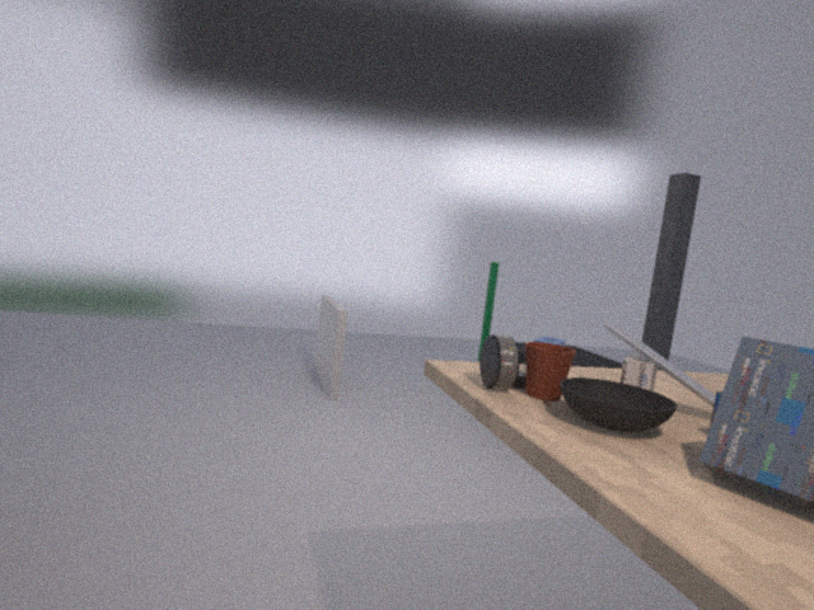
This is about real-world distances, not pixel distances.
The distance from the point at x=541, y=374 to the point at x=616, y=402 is 11 cm.
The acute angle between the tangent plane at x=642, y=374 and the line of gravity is 0°.
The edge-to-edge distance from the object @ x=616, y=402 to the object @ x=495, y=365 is 7 cm.
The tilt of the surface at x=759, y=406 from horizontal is 64°.
